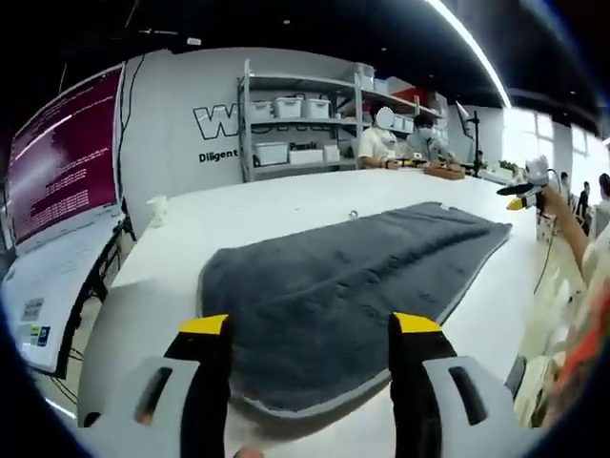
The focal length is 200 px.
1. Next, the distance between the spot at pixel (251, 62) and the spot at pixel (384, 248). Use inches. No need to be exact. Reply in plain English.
approx 122 in
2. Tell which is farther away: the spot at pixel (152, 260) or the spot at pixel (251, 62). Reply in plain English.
Probably the spot at pixel (251, 62).
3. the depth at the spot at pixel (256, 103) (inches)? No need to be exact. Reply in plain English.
Looks like 77 in.
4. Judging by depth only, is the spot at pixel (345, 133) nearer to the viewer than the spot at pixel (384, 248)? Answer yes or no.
No.
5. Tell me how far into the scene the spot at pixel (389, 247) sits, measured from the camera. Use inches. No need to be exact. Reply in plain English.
14 in from the camera.
